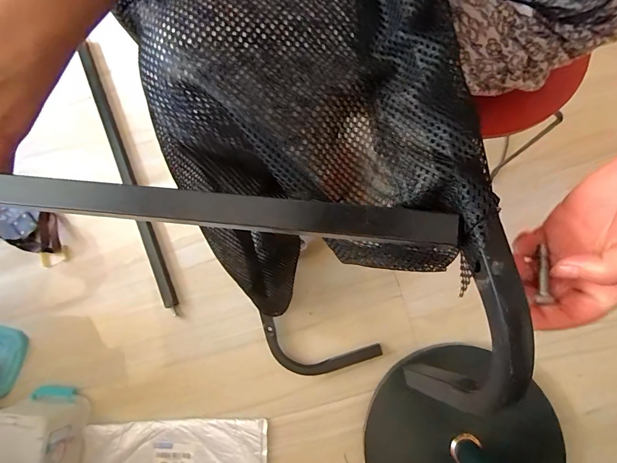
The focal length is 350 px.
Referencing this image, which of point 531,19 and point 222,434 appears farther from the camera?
point 222,434

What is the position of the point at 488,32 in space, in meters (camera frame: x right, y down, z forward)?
(0.152, -0.167, 0.287)

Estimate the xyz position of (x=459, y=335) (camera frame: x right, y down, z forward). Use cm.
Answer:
(27.6, 18.8, 62.2)

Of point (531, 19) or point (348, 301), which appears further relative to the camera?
point (348, 301)

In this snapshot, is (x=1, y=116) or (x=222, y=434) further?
(x=222, y=434)

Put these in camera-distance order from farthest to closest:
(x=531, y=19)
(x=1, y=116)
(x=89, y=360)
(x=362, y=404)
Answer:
(x=89, y=360) → (x=362, y=404) → (x=531, y=19) → (x=1, y=116)

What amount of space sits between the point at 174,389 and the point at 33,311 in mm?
318

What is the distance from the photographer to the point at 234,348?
2.276ft

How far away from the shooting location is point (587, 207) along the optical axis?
9.04 inches

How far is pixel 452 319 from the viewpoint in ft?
2.10

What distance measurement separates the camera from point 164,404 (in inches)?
27.02

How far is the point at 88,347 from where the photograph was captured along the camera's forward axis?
71.3cm

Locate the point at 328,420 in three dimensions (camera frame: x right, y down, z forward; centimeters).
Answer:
(3.8, 34.4, 63.6)

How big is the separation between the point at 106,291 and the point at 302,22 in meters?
0.68

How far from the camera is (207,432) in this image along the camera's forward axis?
0.65 m

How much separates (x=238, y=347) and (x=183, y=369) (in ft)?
0.38

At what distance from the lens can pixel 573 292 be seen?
228 millimetres

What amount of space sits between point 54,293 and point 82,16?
0.64 metres

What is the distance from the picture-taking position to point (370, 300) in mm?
695

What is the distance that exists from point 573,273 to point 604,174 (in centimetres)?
7.5

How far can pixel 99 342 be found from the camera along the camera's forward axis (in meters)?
0.71

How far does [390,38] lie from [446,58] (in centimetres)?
4.4

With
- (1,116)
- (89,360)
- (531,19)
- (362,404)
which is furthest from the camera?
(89,360)
